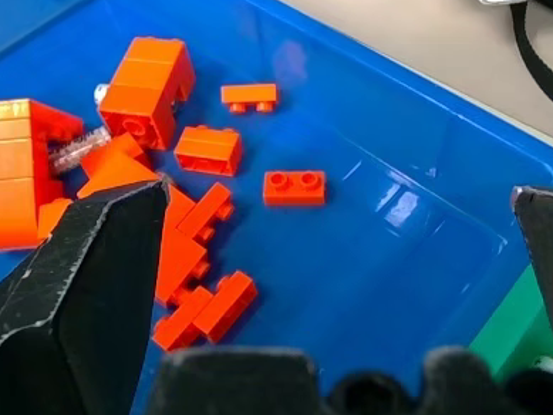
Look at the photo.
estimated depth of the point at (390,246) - 24 centimeters
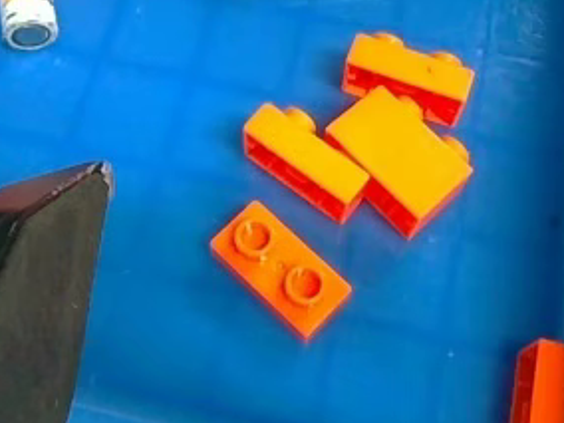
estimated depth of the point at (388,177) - 17 centimeters
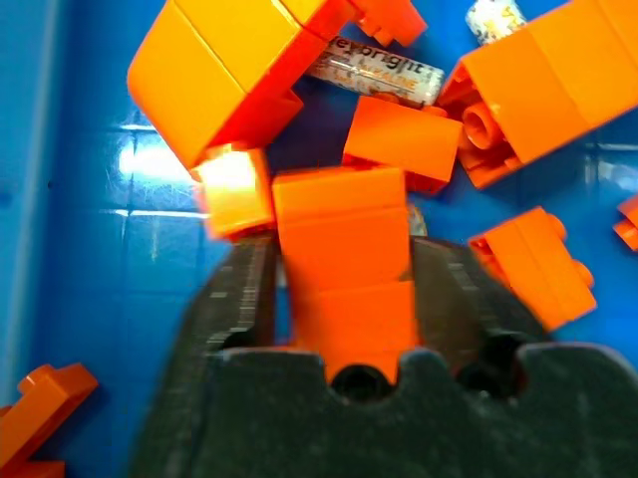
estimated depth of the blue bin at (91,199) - 12 centimeters
